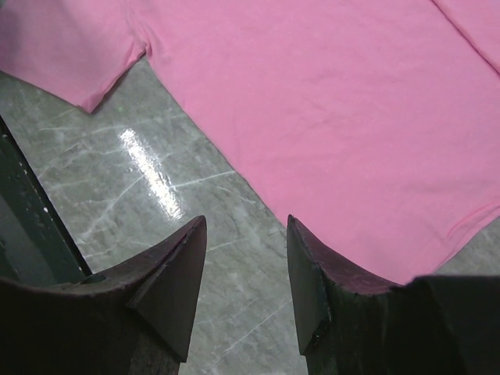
Please estimate how far the marble at x=127, y=171 lies ahead of the gripper tips along its pointing axis. Answer in cm. Digits only.
15.3
Looking at the image, is the marble at x=127, y=171 situated on the gripper's left or right?
left
